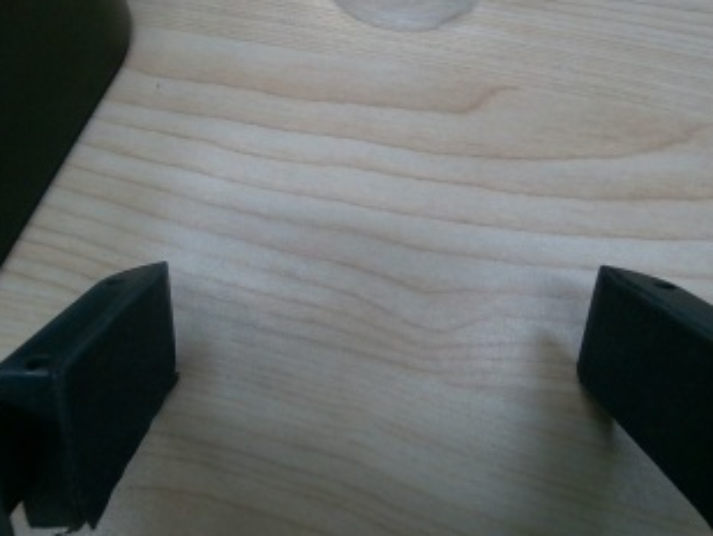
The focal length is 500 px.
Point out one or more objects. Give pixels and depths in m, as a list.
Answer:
- worktop (439, 225): 0.116 m

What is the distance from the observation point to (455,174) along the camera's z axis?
123mm

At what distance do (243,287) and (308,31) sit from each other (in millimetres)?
84

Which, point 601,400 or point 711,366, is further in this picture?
point 601,400

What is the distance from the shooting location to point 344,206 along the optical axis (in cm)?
11.8

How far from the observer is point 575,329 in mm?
106

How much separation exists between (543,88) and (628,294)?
0.08 meters

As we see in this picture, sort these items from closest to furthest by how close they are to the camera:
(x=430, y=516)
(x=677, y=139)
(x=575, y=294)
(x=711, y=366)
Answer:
(x=711, y=366) → (x=430, y=516) → (x=575, y=294) → (x=677, y=139)

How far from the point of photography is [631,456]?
9.4cm

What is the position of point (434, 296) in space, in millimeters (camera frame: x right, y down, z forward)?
(16, 6, 108)

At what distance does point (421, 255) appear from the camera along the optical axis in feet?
0.37

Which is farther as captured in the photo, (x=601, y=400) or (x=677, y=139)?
(x=677, y=139)

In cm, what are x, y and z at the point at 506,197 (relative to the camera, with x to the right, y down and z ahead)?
(3.5, -1.7, 12.1)

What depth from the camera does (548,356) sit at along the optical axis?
0.10 m

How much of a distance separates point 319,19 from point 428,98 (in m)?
0.04

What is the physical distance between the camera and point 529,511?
89mm

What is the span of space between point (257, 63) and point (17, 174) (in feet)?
0.23

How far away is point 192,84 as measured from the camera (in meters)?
0.14
